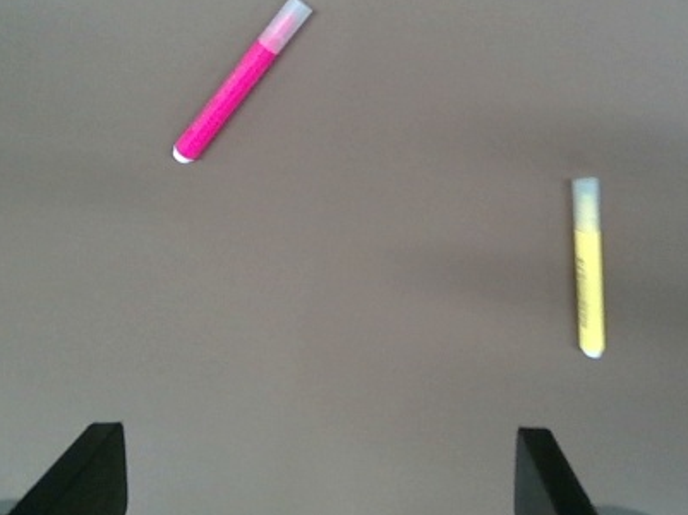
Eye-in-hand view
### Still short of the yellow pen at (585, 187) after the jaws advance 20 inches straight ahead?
no

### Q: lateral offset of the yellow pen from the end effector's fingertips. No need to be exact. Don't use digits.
right: six inches

